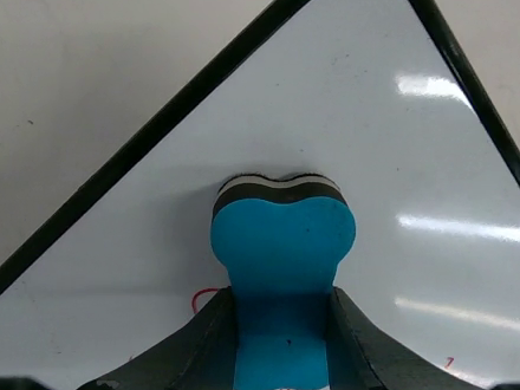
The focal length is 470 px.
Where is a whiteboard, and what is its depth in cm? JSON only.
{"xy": [461, 167], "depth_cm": 15.1}
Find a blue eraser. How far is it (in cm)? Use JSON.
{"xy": [284, 239], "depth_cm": 12.7}
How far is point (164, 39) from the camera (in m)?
0.232
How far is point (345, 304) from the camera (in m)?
0.128
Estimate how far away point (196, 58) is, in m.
0.242
